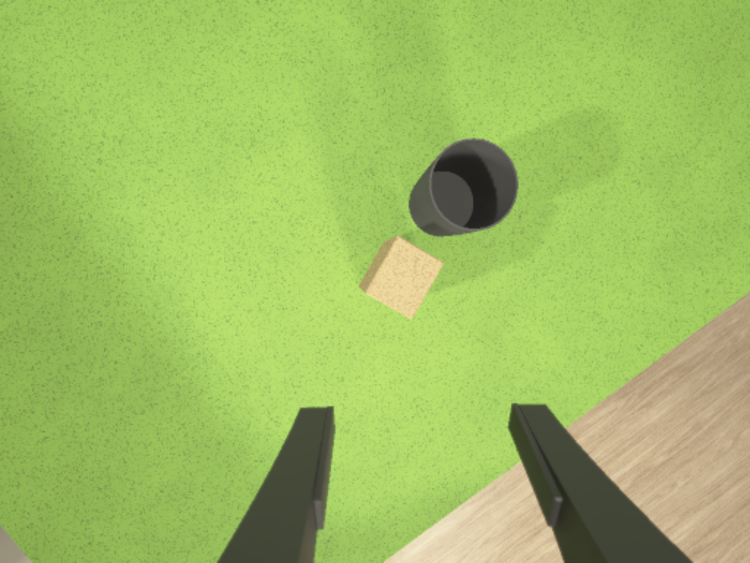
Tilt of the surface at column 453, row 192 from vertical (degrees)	90
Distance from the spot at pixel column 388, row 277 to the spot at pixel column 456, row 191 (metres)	0.10
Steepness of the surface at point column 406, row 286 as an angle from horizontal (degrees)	0
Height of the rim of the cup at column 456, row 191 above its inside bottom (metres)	0.06
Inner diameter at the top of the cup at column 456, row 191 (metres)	0.05
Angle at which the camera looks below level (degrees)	84
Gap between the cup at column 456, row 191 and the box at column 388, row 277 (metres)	0.02
